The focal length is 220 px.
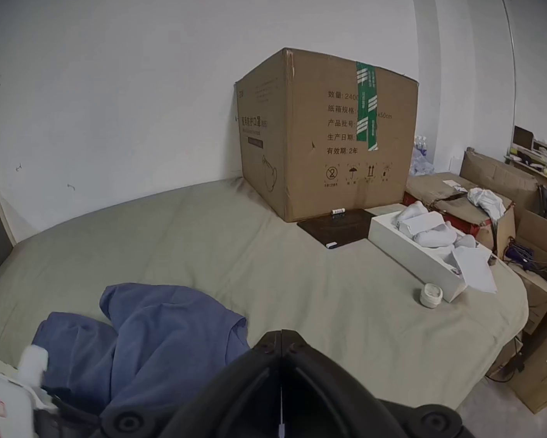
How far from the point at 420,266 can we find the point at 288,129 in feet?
1.51

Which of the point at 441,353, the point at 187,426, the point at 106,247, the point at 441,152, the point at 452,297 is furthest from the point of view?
the point at 441,152

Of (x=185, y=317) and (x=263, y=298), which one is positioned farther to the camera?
(x=263, y=298)

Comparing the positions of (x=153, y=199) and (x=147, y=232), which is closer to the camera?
(x=147, y=232)

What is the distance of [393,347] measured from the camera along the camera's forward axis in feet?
0.89

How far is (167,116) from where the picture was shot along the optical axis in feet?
3.00

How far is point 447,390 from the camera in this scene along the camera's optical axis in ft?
0.59

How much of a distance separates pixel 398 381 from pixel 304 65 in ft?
2.24

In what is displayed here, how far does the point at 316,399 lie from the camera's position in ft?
0.19

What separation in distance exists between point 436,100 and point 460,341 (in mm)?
1799

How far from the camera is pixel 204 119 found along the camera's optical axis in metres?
0.99

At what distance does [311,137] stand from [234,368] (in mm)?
590

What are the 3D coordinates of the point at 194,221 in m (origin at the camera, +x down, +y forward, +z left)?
(0.005, 0.689, 0.257)

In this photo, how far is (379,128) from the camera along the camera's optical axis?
0.63 meters

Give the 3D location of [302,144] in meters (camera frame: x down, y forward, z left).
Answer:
(-0.204, 0.577, -0.078)

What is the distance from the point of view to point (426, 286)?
35.2cm

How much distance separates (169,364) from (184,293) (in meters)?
0.15

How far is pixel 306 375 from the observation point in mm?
66

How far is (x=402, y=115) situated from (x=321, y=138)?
346 millimetres

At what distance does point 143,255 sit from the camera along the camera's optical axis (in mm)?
529

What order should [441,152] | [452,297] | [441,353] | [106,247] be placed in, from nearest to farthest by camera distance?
[441,353], [452,297], [106,247], [441,152]

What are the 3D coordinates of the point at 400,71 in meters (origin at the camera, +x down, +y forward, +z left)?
(-1.110, 1.213, -0.906)

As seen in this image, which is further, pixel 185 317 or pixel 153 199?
pixel 153 199
